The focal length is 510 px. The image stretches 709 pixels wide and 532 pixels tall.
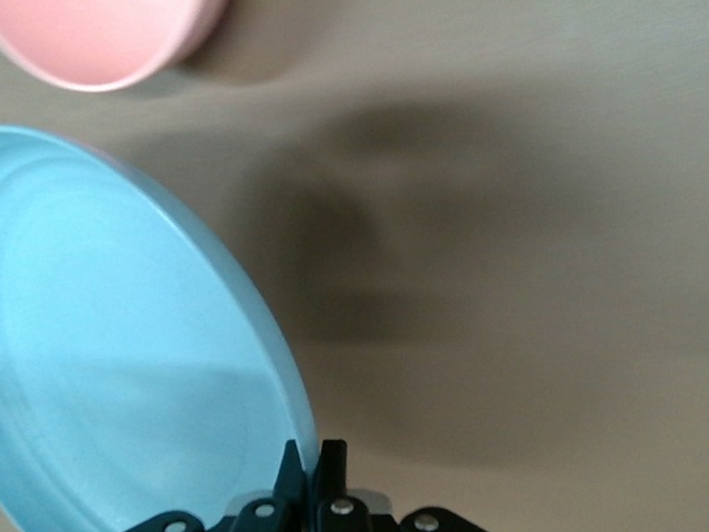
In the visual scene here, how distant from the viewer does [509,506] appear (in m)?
0.297

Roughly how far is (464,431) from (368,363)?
68mm

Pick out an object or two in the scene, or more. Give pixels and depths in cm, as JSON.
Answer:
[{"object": "deep pink bowl", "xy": [92, 17], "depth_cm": 25.8}]

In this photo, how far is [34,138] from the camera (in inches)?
6.21

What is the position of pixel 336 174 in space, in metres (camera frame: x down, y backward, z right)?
(-0.047, -0.263, -0.009)

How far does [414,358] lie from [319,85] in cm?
15.4

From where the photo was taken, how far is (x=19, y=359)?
22.3 cm

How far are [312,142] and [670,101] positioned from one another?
0.159 meters

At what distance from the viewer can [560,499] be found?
0.286m

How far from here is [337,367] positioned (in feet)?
0.997

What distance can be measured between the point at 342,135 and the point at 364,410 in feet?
0.533

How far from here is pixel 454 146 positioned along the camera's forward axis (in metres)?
0.240

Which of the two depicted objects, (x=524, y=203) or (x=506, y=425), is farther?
(x=506, y=425)

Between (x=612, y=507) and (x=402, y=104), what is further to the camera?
(x=612, y=507)

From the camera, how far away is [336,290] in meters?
0.286

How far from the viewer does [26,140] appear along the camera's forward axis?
0.532 feet

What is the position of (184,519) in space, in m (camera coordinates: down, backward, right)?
(0.056, -0.109, -0.038)

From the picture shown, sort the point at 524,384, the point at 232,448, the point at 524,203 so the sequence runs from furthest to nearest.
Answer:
the point at 524,384 > the point at 524,203 > the point at 232,448
